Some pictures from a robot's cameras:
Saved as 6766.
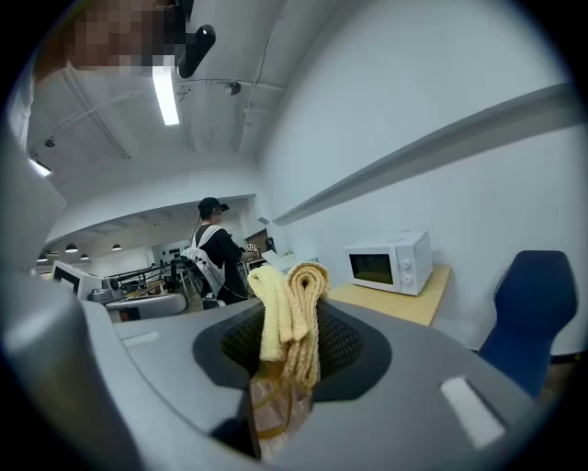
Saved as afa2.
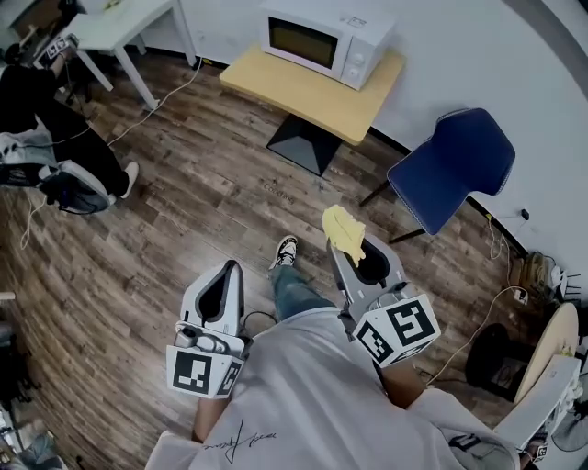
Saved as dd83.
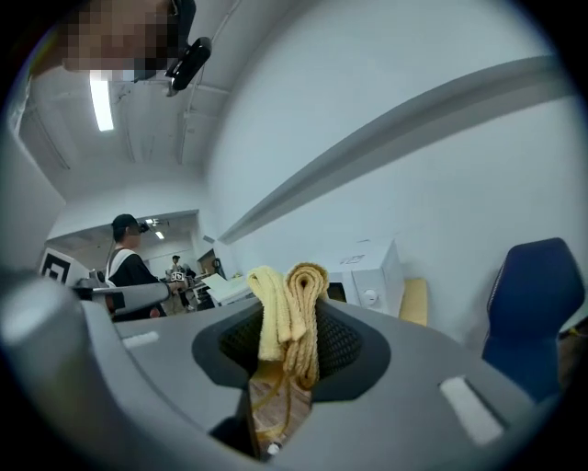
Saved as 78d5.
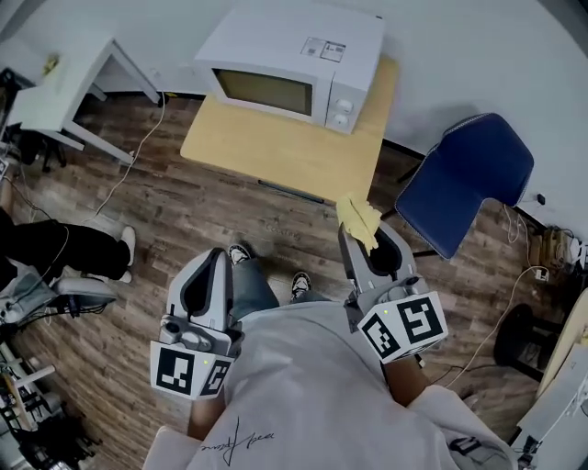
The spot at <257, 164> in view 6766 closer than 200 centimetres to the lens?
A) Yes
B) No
B)

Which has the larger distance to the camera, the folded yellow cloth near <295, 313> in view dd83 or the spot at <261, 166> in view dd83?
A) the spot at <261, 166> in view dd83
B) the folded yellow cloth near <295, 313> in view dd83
A)

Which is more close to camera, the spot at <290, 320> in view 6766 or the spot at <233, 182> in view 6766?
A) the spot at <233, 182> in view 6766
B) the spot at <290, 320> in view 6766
B)

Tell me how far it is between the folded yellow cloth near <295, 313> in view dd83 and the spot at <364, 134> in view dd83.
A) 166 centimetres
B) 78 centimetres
B)

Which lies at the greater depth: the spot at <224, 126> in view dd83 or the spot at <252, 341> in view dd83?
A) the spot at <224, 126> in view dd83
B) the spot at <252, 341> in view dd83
A)

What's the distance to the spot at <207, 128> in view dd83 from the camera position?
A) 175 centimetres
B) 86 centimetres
A)

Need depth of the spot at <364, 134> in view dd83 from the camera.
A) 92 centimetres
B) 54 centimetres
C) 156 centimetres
B)

